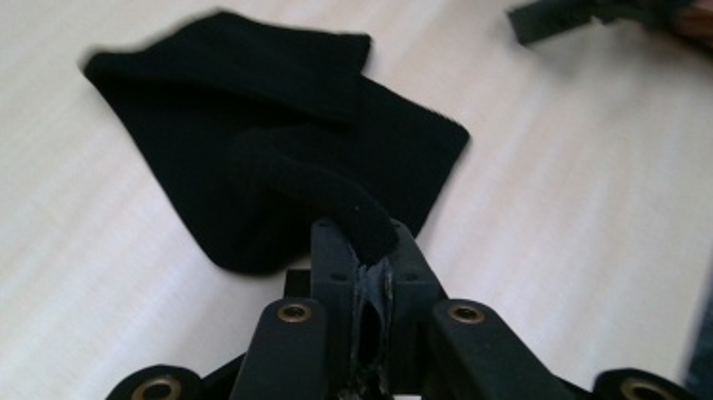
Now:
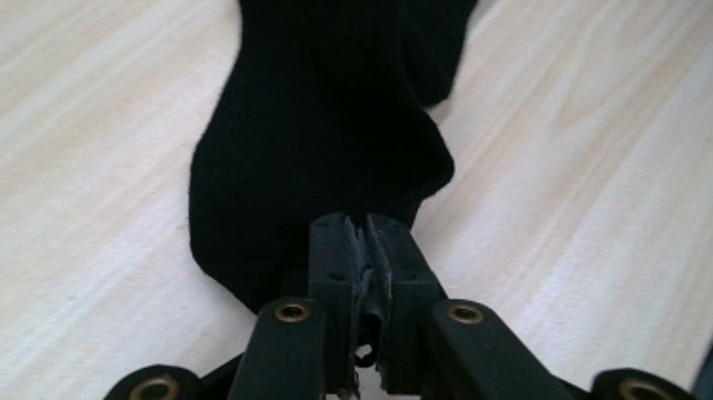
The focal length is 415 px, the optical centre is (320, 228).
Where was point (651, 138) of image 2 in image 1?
out of view
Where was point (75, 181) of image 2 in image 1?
out of view
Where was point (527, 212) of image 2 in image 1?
out of view
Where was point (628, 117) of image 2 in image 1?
out of view
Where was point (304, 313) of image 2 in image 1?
on the gripper
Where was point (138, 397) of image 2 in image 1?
on the gripper
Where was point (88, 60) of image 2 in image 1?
out of view
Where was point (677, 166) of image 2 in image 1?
out of view
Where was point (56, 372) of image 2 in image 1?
out of view
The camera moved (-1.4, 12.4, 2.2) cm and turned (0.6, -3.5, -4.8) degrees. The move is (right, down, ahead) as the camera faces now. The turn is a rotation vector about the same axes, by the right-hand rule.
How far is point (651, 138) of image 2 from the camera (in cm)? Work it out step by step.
Match in image 1: out of view, so can't triangulate
Depth ≈ 14.0 cm
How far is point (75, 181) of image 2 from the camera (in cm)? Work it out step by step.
Match in image 1: out of view, so can't triangulate
Depth ≈ 12.7 cm
